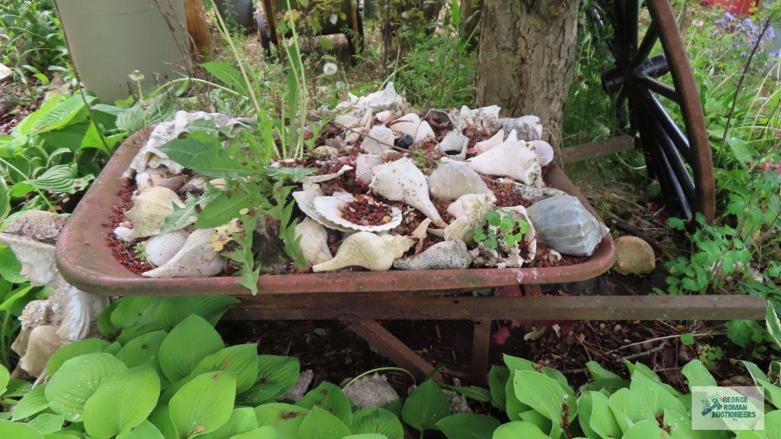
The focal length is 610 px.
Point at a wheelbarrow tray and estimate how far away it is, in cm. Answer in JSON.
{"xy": [115, 278], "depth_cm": 96.8}
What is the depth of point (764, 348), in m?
1.42
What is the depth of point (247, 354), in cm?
108.1
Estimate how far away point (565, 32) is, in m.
1.50
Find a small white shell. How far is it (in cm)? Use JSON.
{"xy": [336, 217], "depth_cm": 104.3}
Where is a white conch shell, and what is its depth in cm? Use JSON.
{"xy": [368, 251], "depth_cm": 98.9}
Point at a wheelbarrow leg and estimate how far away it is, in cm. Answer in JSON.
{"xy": [392, 347], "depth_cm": 120.0}
